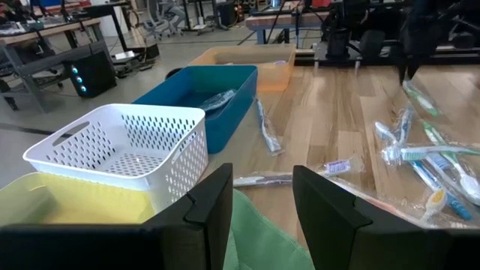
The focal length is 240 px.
Work out whether, in its camera frame, the gripper shifts up or down to point straight at the blue handle seen at (455, 205). Format: JSON
Answer: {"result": "down"}
what sideways move puts the gripper in line with the blue handle seen at (455, 205), in cm? Format: JSON Use signs: + is left.
Answer: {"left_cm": -22.0}
How far does the TCP still need to travel forward to reach the level of the blue handle seen at (455, 205), in cm? Format: JSON
Answer: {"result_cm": 12.2}
